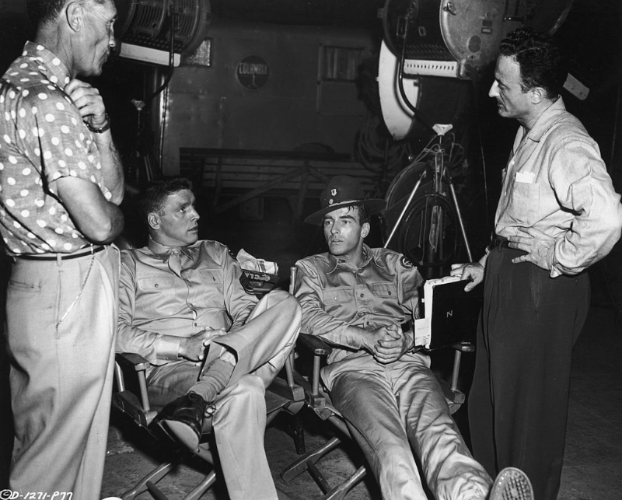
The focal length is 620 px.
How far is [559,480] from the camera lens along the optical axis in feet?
8.77

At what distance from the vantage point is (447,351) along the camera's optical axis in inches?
187

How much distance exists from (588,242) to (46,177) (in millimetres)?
1910

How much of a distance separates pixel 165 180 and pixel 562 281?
1.93m

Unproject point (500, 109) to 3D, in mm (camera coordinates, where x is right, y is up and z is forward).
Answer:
(816, 606, 2676)

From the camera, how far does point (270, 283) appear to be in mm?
3525

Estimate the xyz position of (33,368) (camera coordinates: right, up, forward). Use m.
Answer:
(-0.92, -0.39, 2.06)

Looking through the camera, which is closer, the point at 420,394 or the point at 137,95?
the point at 420,394

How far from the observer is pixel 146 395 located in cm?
260

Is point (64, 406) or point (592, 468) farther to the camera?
point (592, 468)

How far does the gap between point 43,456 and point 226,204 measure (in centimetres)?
636

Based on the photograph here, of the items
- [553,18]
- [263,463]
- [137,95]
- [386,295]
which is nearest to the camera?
[263,463]

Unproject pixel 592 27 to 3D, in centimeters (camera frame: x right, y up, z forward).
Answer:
(272, 214, 599)

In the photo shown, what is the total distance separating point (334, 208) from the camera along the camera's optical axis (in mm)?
3258

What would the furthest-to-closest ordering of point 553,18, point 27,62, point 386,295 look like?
point 553,18
point 386,295
point 27,62

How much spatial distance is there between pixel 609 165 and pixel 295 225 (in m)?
4.66

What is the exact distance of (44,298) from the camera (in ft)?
6.69

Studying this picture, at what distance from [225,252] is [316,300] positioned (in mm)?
542

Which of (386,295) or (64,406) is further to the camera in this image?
(386,295)

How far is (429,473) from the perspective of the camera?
2486 millimetres

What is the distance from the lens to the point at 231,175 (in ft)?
30.5

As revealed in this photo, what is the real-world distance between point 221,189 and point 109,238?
291 inches

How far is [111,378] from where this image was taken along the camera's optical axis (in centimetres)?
225
